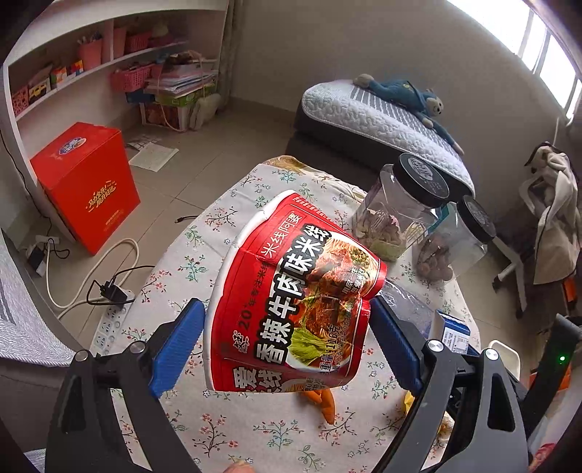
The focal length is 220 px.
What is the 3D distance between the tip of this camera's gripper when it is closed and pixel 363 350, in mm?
210

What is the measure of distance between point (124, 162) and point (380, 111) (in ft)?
2.395

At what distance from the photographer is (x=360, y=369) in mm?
253

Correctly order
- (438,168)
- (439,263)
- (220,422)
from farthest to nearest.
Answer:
(438,168) > (439,263) > (220,422)

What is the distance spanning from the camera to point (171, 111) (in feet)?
2.732

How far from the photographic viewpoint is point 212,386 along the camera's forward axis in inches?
3.63

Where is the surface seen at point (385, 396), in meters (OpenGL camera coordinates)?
(0.137, -0.214, -0.232)

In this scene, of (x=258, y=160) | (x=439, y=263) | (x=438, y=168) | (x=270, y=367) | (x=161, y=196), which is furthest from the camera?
(x=258, y=160)

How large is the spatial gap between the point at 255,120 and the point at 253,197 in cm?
90.0

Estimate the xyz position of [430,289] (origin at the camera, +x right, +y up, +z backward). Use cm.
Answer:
(27.0, -9.0, -35.1)

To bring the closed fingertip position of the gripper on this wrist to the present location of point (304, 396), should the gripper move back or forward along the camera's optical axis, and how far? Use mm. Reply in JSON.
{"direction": "forward", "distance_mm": 91}

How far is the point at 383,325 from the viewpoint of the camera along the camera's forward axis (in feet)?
0.312

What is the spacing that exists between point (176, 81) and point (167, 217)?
23.12 inches

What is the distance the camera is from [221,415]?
0.189 m

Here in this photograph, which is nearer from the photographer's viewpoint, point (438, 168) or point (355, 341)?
point (355, 341)

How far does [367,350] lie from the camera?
0.270 metres

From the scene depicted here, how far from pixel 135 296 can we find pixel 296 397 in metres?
0.468

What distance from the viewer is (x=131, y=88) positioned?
63.9 centimetres

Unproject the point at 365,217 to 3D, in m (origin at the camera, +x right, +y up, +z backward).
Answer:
(0.129, 0.039, -0.352)

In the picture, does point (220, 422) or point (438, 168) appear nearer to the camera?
point (220, 422)

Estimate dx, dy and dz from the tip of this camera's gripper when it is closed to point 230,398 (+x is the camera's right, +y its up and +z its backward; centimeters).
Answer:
(-6.4, -14.5, -7.3)

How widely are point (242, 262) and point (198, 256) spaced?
0.740 ft

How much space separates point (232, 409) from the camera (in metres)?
0.197

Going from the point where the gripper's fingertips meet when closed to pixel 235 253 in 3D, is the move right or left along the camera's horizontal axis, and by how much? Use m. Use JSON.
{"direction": "left", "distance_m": 0.023}

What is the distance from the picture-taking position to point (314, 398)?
216 millimetres

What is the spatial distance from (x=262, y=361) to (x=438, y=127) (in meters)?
0.856

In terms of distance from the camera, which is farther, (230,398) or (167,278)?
(167,278)
